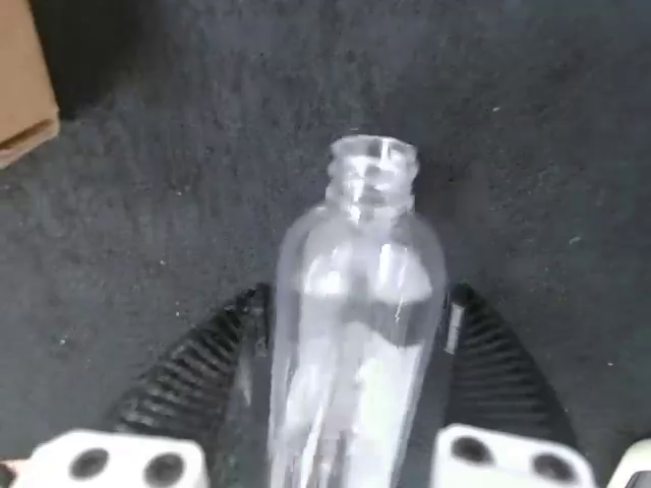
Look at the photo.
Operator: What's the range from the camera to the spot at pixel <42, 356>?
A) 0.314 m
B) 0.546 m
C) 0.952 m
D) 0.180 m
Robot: D
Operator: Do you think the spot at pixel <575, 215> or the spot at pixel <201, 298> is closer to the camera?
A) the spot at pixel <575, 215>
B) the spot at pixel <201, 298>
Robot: A
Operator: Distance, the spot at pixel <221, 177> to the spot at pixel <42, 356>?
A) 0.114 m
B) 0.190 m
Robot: A
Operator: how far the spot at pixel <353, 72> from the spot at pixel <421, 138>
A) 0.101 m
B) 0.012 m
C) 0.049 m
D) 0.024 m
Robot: D
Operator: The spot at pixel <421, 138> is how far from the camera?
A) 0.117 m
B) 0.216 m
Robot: A
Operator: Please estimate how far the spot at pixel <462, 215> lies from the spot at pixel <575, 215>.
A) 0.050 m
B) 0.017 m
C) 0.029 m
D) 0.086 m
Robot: C
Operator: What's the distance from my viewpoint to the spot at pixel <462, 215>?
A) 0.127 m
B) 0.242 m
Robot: A
